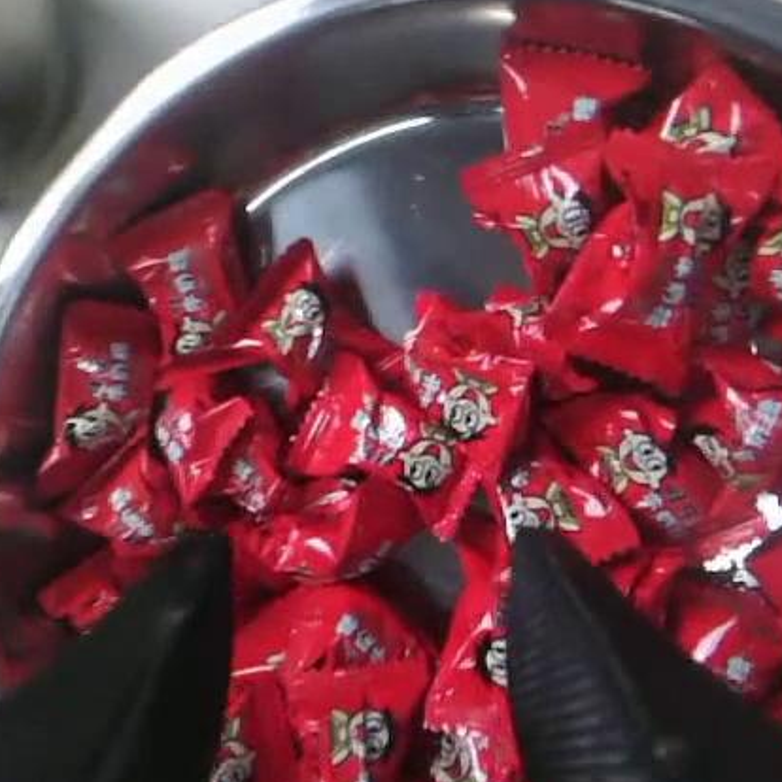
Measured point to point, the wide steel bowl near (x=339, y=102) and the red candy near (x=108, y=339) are 7.5 cm apart.
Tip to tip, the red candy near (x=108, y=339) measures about 4.1 cm.
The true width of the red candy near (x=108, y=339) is 2.0 cm.
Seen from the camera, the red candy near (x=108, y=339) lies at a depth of 21.4 cm.
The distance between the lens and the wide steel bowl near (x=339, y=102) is 20.2 cm.
